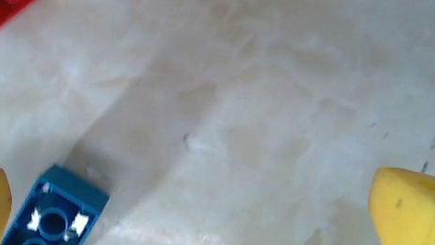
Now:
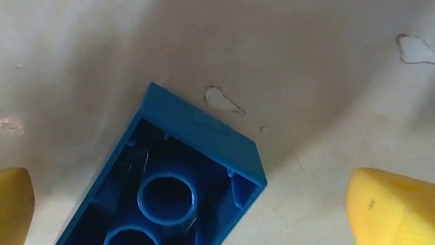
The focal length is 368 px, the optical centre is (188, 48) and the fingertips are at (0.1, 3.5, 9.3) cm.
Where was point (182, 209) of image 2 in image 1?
[60, 231]
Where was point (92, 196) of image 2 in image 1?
[15, 221]
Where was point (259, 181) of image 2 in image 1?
[98, 212]
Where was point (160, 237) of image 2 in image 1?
out of view
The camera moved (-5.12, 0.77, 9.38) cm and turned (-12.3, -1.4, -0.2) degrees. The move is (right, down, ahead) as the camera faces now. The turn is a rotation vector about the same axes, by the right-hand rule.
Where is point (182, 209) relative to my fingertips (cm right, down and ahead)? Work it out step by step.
Match in image 1: (60, 231)
Lens distortion: small
Corrected for the turn = (60, 231) rotated by (12.3, 1.4, 0.2) degrees = (79, 139)
Disparity in x = 79 - 182 = -103 px
Pixels from centre = 79 - 188 = -109 px
Depth = (focal length * move right - pixels from centre * move ahead) / disparity = (368 * (-5.12) - (-109) * 9.38) / (-103) = (-1884.16 - (-1022.42)) / (-103) = -861.74 / (-103) = 8.4 cm
Right of the camera = (x - centre x) * depth / focal length = (182 - 188) * 8.4 / 368 = -0.1 cm
Down from the camera = (y - centre y) * depth / focal length = (209 - 48) * 8.4 / 368 = 3.7 cm
From the fingertips = (right, down, depth) - fingertips = (-0.1, 3.7, 8.4) - (0.1, 3.5, 9.3) = (-0.2, 0.2, -0.9) cm
If I closed now, would that point be between the fingertips? yes
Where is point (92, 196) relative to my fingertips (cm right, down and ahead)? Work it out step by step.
Match in image 1: (15, 221)
Lens distortion: small
Corrected for the turn = (15, 221) rotated by (12.3, 1.4, 0.2) degrees = (37, 130)
Disparity in y = 130 - 196 = -66 px
Pixels from centre = 130 - 48 = 82 px
Depth = (focal length * move down - pixels from centre * move ahead) / disparity = (368 * 0.77 - 82 * 9.38) / (-66) = (283.36 - 769.16) / (-66) = -485.8 / (-66) = 7.4 cm
Right of the camera = (x - centre x) * depth / focal length = (92 - 188) * 7.4 / 368 = -1.9 cm
Down from the camera = (y - centre y) * depth / focal length = (196 - 48) * 7.4 / 368 = 3.0 cm
From the fingertips = (right, down, depth) - fingertips = (-1.9, 3.0, 7.4) - (0.1, 3.5, 9.3) = (-2.0, -0.5, -1.9) cm
If I closed now, would that point be between the fingertips? maybe
